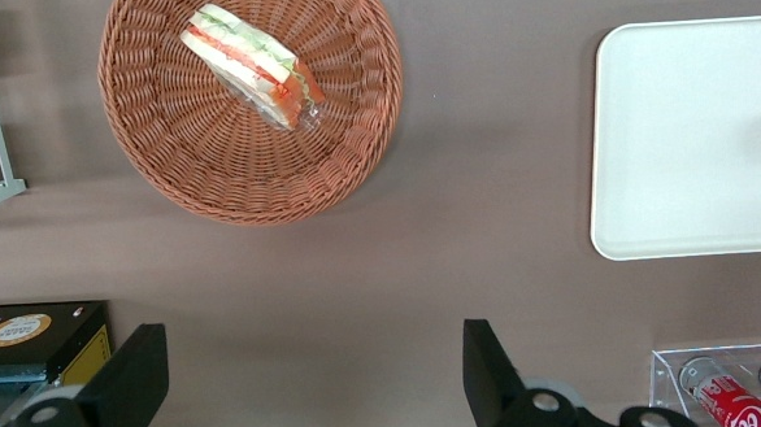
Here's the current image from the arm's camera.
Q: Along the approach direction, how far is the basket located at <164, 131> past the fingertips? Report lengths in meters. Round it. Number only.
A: 0.38
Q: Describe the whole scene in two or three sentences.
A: A round woven basket with a wrapped sandwich in it sits on a grey-brown surface, with a pale rectangular tray to its right. Two black gripper fingers reach in from the bottom edge, open and empty. A black and yellow box is at the lower left, and a red can lies in a clear container at the lower right.
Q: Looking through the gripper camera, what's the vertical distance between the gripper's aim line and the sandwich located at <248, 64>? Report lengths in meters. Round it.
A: 0.08 up
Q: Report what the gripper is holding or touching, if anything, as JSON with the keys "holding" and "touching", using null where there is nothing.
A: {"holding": null, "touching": null}
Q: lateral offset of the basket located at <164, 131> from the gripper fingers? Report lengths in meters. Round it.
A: 0.18 left
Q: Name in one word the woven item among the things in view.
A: Basket
